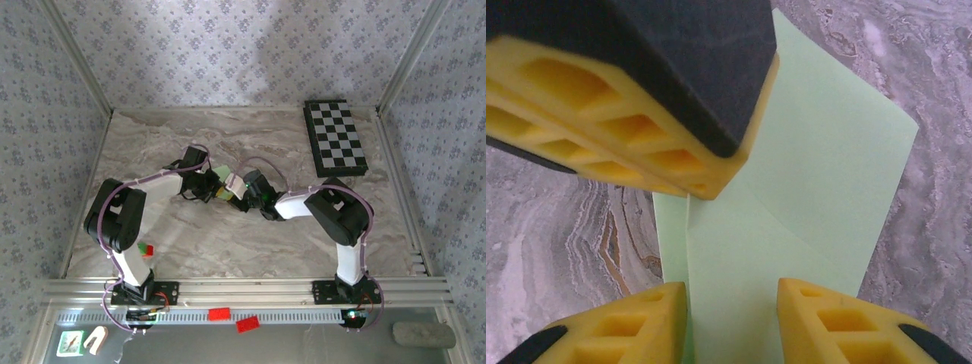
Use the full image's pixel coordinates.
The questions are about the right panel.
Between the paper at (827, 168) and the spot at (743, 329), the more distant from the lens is the paper at (827, 168).
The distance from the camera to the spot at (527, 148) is 2.4 inches.
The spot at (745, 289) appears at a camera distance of 3.8 inches.
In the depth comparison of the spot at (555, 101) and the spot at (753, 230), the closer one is the spot at (555, 101).
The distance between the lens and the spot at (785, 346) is 3.2 inches.
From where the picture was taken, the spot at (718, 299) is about 3.7 inches away.
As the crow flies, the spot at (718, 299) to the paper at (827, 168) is 2.9 inches.
